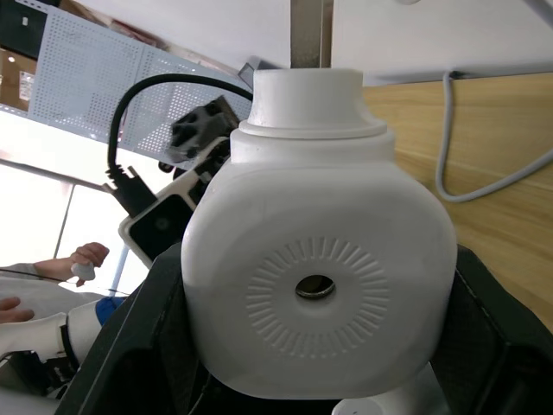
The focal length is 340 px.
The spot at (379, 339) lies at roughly 0.07 m from the camera.
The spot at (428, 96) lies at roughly 0.46 m from the camera.
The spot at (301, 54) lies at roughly 0.07 m from the camera.
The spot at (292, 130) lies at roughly 0.07 m from the camera.
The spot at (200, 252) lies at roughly 0.07 m from the camera.
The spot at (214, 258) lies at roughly 0.07 m from the camera.
